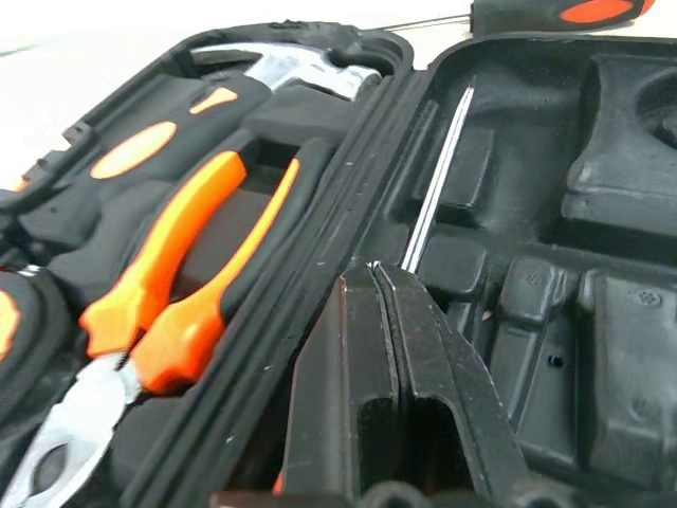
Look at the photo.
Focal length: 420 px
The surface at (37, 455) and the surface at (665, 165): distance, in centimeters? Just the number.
18.9

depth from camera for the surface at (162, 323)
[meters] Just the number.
0.111

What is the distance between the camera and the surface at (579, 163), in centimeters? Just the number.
12.8

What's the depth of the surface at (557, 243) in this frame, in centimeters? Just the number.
12.4

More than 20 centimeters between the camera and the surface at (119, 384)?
nope

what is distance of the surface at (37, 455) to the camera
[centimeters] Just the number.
10.0

